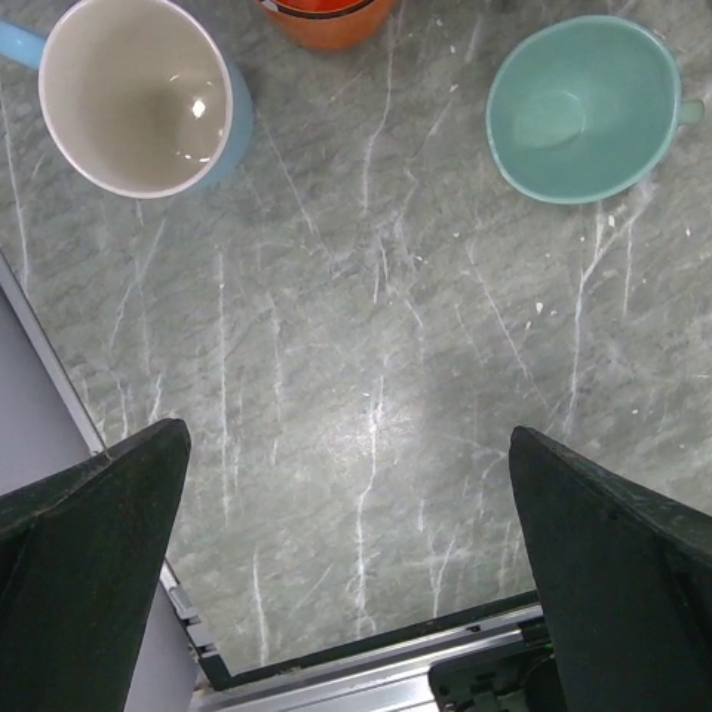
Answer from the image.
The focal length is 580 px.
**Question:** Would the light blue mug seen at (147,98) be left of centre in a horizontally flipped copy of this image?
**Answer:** no

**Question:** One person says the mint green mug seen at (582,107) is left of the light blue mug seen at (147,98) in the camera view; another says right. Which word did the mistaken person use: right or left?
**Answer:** left

